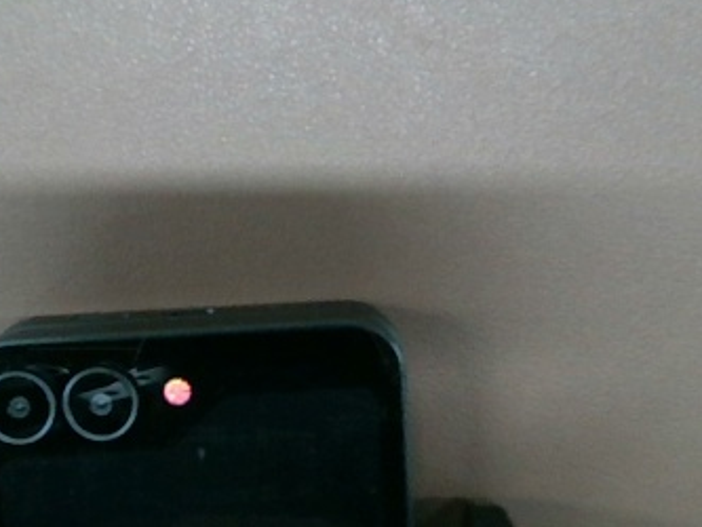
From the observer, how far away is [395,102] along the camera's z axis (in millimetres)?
134

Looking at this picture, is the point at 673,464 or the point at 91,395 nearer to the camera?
the point at 91,395

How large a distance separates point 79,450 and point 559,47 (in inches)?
3.91

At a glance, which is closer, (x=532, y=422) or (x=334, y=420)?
(x=334, y=420)

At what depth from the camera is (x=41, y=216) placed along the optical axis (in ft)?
0.437

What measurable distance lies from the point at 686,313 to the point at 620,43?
0.047m

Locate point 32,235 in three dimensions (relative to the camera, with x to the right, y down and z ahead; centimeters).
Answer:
(-5.4, -0.5, 13.4)

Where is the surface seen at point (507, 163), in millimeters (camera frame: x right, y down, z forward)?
(26, -17, 137)

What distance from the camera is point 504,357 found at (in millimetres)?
143

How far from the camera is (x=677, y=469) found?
0.149 meters

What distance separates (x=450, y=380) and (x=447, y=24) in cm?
6.0

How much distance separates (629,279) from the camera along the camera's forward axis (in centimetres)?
14.2

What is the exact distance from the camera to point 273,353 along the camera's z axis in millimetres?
123

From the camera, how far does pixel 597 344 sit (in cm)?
14.4

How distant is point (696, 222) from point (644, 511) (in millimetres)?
51

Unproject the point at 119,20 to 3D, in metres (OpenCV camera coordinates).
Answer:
(-0.038, -0.040, 0.128)

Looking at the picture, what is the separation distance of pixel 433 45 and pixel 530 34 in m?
0.016

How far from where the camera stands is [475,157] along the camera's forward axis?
13.7cm

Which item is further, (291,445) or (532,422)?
(532,422)

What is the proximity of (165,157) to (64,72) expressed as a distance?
2.2cm

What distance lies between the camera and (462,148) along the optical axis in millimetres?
136
